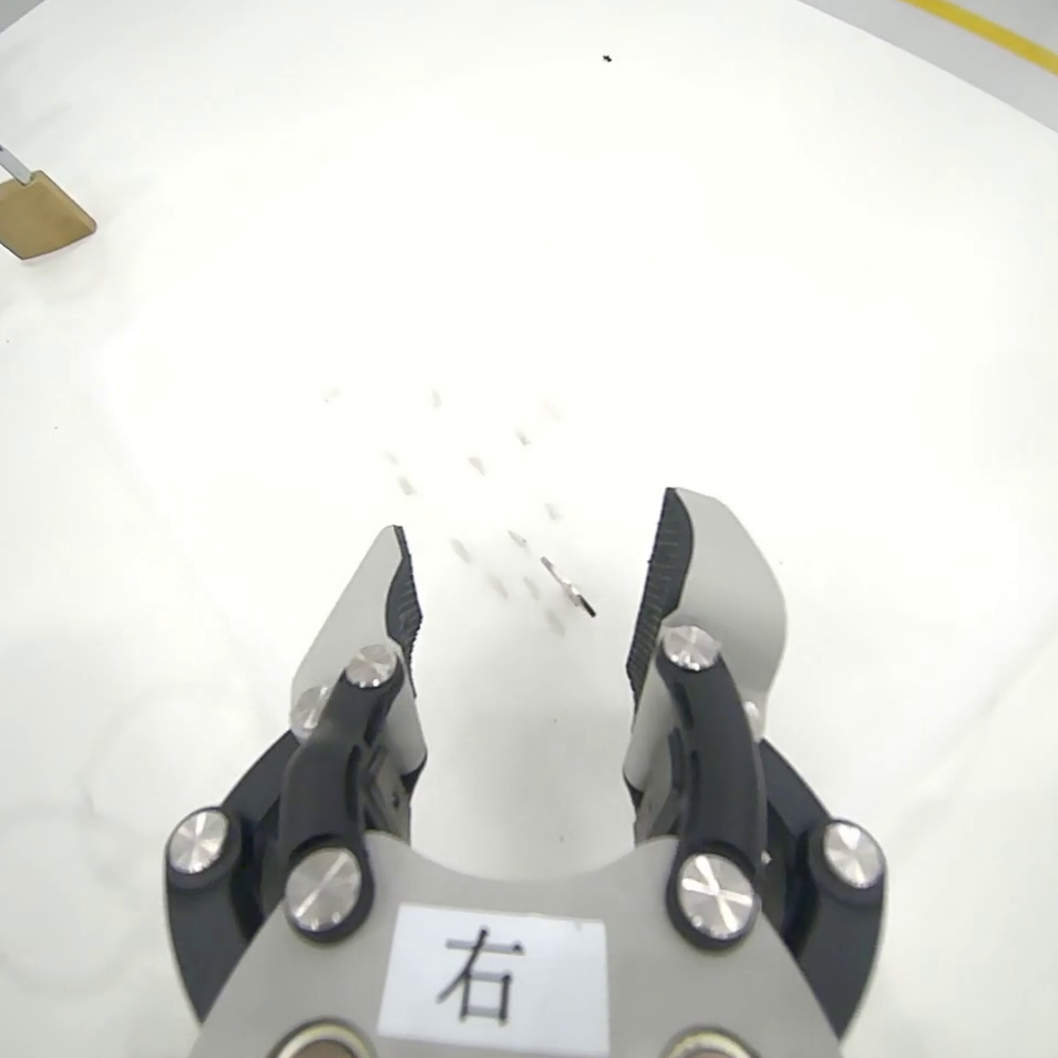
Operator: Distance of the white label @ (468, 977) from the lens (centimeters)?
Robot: Approx. 5.0 cm
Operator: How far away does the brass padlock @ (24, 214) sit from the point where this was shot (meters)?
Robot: Approx. 0.227 m
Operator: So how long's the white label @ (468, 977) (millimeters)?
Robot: Approx. 21 mm
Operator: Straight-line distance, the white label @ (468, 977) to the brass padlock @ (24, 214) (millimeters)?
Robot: Approx. 335 mm
